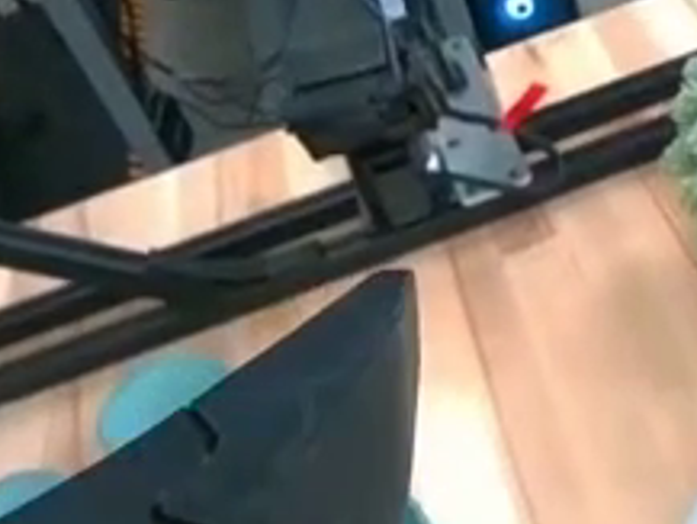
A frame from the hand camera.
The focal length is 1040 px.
- Which is further into the scene, the spot at (563, 429) or the spot at (627, 146)? Tell me briefly.
- The spot at (627, 146) is further away.
- Say the depth of the spot at (380, 339). [metres] Tell me briefly.
- 0.088 meters, roughly.
- Tell me how far into the scene the spot at (20, 355) sits, measured from the camera. [metres] Tell me briefly.
- 0.773 meters from the camera.
- Not the pixel distance, the real one: how far is the spot at (560, 374) from the spot at (615, 281)? [metres] Tell me briefly.
- About 0.074 meters, straight-line.
- The spot at (248, 274) closer than the spot at (560, 374)?
- no
- The spot at (380, 339) to the spot at (20, 355), how far? [metres] Tell me briefly.
- Estimated: 0.721 meters.
